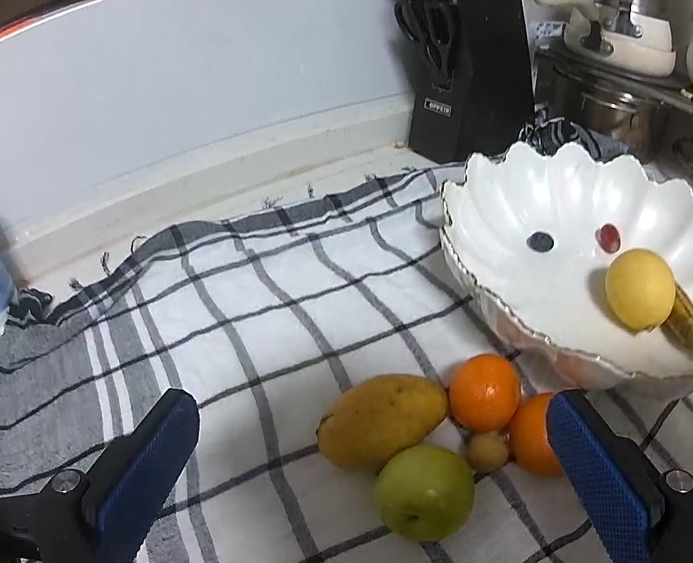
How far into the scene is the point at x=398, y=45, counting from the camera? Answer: 0.472 meters
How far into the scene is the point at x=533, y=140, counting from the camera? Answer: 0.492 meters
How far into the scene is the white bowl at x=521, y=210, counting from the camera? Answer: 0.366 meters
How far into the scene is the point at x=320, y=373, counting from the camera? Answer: 0.276 meters
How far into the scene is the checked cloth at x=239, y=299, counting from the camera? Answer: 0.332 meters
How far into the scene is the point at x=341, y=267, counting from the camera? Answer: 0.355 meters
